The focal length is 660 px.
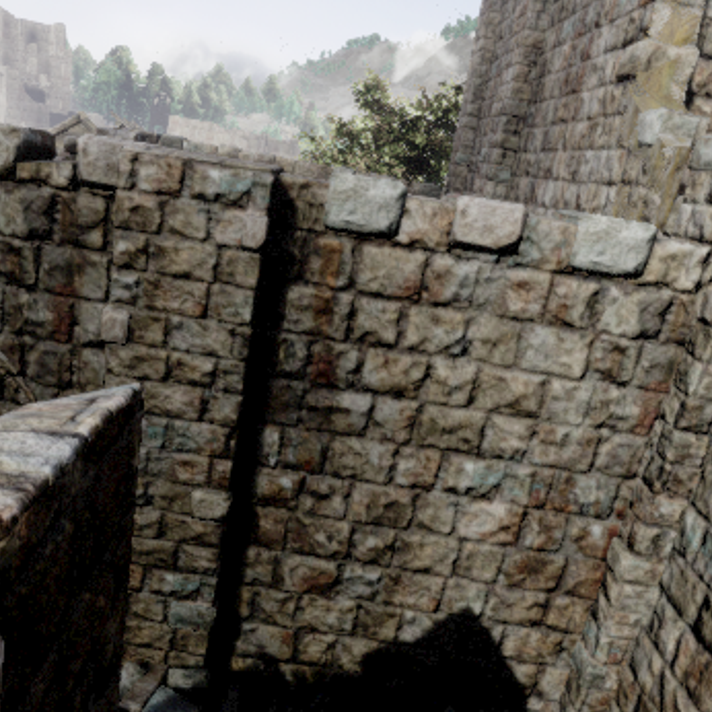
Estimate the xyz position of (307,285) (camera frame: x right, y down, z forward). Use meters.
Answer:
(-0.47, -0.65, 6.11)

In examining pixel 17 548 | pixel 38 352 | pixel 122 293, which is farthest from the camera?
pixel 38 352

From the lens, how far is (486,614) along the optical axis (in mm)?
7228

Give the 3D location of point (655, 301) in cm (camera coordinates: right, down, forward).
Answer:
(271, -49, 632)

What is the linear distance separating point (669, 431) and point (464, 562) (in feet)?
7.89

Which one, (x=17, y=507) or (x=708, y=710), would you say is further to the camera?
(x=708, y=710)

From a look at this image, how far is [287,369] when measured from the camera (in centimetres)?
632

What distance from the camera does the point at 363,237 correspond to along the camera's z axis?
19.7 feet

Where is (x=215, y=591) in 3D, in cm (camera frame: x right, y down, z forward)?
(-147, 243, 661)

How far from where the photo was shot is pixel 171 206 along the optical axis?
18.1 feet

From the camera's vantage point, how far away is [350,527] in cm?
684

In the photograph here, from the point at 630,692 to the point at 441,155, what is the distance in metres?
22.1

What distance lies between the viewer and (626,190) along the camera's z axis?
9.08 metres

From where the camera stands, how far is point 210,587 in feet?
21.5

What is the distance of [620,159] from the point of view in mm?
9436

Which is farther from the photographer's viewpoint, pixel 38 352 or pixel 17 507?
pixel 38 352

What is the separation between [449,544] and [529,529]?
835 mm

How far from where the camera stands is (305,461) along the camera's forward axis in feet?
21.7

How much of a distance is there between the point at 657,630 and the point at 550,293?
11.5ft

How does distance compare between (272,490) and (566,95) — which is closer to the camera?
(272,490)

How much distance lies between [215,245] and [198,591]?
3524 mm

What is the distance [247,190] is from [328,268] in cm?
104

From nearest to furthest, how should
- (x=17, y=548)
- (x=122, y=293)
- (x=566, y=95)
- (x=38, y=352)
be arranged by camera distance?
(x=17, y=548)
(x=122, y=293)
(x=38, y=352)
(x=566, y=95)
